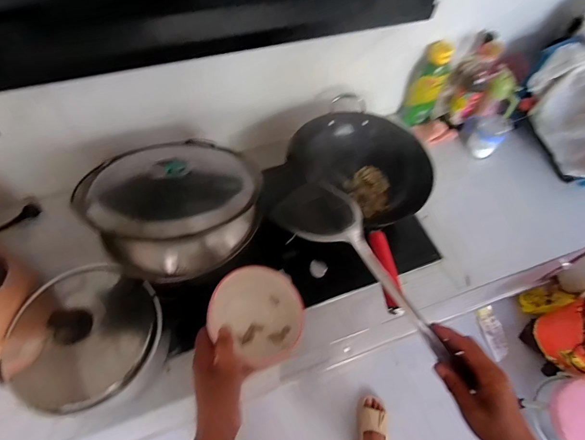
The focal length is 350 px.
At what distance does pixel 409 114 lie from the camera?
1.074m

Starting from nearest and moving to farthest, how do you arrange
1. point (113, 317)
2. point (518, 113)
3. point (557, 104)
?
point (113, 317) < point (557, 104) < point (518, 113)

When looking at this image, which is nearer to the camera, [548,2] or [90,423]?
[90,423]

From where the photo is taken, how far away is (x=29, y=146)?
0.796 m

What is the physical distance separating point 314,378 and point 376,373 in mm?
245

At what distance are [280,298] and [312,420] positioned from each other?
1.034 meters

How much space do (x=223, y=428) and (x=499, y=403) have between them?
0.322 m

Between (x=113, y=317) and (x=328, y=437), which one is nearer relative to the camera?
(x=113, y=317)

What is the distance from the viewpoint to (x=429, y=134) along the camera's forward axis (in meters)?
1.051

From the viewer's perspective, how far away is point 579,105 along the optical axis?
0.880m

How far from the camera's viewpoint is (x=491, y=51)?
3.033 feet

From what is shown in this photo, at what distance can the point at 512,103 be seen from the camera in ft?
3.197

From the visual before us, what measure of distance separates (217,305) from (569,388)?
1.301 m

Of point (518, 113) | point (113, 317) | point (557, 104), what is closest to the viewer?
point (113, 317)

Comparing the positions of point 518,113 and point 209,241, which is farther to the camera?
point 518,113

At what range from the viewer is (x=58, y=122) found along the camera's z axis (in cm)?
77.3

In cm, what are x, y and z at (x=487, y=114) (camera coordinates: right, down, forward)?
(56.6, -30.2, 102.0)

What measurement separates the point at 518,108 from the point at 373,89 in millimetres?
437

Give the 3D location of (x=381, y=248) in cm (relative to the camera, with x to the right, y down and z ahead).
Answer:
(17.5, 5.8, 68.6)

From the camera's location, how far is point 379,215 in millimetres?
855

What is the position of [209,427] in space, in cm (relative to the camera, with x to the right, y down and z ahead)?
(-9.6, 24.3, 40.4)

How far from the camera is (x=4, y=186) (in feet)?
2.864

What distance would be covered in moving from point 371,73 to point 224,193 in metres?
0.536
